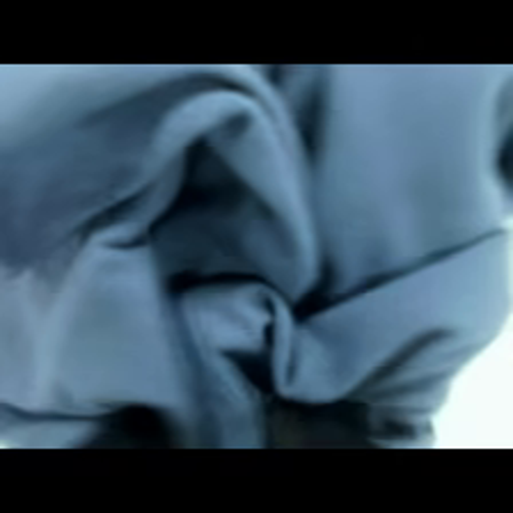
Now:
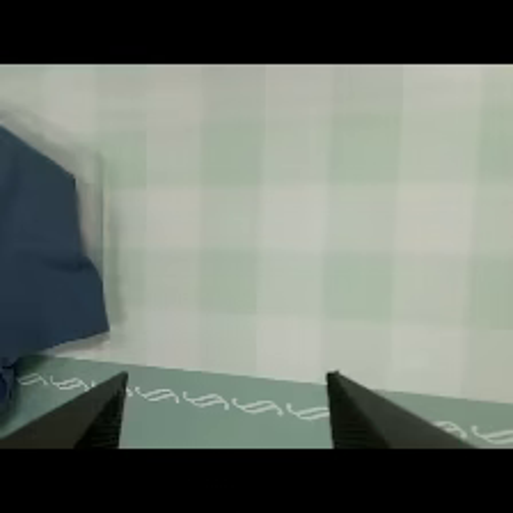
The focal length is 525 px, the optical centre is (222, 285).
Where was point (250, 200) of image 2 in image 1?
out of view
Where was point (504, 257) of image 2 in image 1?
out of view
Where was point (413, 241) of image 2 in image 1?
out of view
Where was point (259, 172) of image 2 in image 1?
out of view
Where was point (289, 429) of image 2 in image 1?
out of view
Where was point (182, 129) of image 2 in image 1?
out of view
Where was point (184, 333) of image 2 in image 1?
out of view
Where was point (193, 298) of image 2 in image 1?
out of view
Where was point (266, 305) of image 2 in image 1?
out of view
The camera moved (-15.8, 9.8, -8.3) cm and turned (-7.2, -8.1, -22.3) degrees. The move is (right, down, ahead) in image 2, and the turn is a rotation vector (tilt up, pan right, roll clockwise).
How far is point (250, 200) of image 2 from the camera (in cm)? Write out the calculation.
In image 1: out of view, so can't triangulate
Depth ~ 32.3 cm
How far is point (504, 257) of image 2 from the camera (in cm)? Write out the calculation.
In image 1: out of view, so can't triangulate
Depth ~ 28.0 cm
